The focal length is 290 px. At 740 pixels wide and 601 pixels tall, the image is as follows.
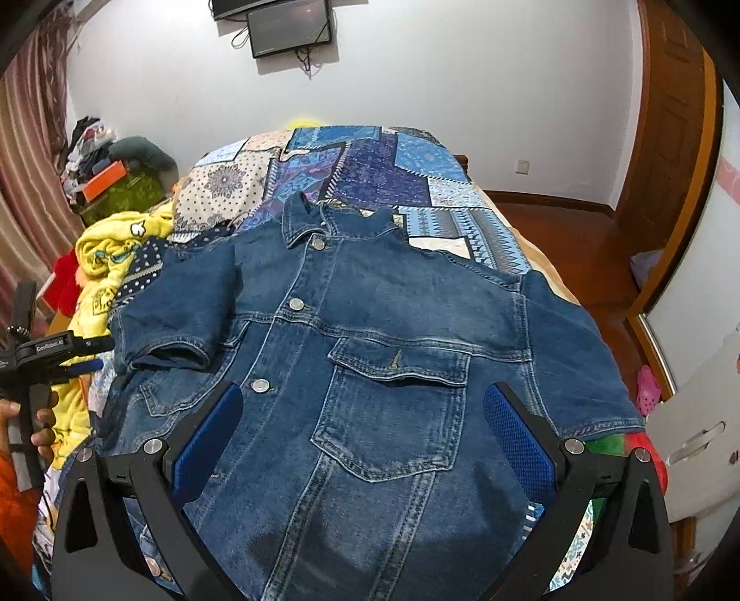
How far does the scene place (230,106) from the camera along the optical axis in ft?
3.70

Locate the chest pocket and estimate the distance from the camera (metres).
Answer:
(393, 407), 0.229 metres

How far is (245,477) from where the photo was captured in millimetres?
159

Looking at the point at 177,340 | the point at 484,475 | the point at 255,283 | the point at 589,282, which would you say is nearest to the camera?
the point at 484,475

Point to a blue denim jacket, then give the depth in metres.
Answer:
(370, 333), 0.290 metres

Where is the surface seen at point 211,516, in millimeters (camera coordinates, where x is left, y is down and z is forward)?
(94, 133, 125)

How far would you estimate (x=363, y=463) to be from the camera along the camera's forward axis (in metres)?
0.18

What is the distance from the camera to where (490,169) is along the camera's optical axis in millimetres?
1409

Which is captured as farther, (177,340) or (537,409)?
(177,340)

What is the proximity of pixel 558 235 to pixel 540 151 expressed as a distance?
1.714 feet

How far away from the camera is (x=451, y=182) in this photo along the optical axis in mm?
608

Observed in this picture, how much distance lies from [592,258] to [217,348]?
167.0cm

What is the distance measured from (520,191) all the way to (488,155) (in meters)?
0.34

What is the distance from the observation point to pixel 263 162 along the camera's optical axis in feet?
2.03

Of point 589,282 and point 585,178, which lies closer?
point 589,282

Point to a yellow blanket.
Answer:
[111, 259]

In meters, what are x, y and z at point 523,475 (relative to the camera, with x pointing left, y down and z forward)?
(-0.053, 0.055, 0.069)

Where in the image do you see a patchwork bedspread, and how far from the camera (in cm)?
[370,171], 56.8 cm

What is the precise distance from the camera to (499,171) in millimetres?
1412

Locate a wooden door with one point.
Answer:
(671, 139)

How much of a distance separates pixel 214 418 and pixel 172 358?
0.25 metres

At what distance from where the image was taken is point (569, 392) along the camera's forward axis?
0.681 feet
